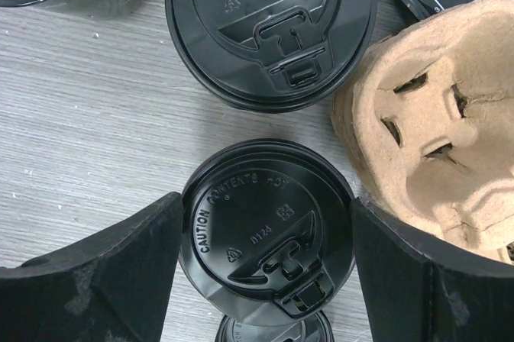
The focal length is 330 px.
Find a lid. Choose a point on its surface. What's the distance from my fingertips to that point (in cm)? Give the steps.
Where the fingertips would meet: at (266, 203), depth ≈ 14.9 cm
Lid: at (271, 33), depth ≈ 13.3 cm
Forward = object depth − fingertip depth = 13.3 − 14.9 = -1.6 cm
Right of the fingertips ≈ 0.2 cm
Down from the fingertips ≈ -7.0 cm
Distance = √(forward² + right² + down²) = √((-1.6)² + 0.2² + (-7.0)²) = 7.2 cm
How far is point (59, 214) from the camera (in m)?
0.253
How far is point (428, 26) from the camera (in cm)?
14.9
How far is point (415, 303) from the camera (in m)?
0.081
